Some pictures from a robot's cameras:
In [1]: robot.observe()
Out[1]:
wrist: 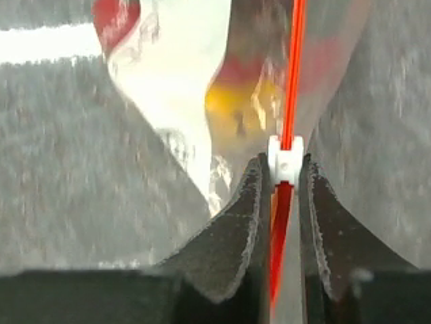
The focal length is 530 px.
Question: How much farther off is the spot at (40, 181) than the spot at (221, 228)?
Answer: 25.7 centimetres.

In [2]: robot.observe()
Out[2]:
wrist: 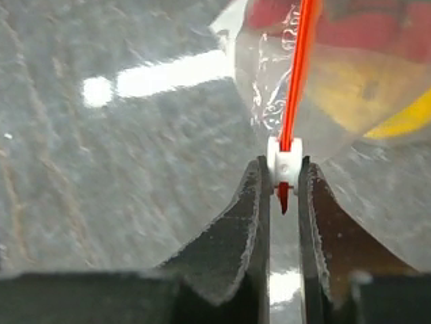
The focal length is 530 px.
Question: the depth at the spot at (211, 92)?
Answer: 37.3 centimetres.

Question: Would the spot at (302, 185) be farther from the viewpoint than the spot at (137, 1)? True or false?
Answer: False.

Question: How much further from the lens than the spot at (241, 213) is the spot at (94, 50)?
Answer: 29.0 centimetres.

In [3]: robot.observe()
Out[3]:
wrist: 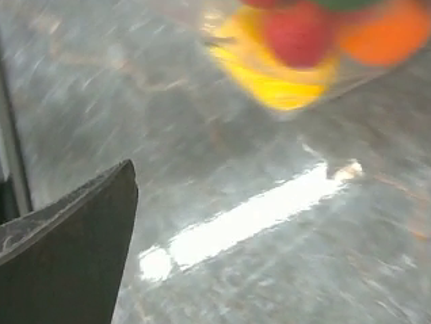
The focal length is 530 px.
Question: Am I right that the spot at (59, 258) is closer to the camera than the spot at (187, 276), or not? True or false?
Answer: True.

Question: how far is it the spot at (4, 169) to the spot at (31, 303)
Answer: 46.5 centimetres.

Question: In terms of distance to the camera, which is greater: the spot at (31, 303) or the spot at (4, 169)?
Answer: The spot at (4, 169).

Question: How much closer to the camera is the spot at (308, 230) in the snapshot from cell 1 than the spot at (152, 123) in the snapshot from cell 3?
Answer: 38.2 centimetres.

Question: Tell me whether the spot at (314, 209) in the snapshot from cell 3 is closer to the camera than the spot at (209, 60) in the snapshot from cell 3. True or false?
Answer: True.

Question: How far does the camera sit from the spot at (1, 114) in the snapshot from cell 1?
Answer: 35.6 centimetres.

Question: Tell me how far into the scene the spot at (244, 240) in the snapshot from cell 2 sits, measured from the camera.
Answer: 9.4 centimetres.

